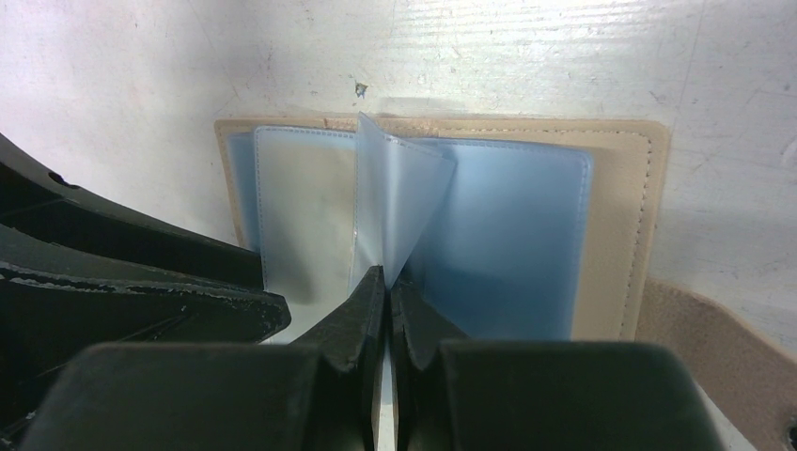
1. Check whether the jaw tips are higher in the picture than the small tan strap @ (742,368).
yes
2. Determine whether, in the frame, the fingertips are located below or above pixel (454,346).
above
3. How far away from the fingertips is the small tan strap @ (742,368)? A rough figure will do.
4in
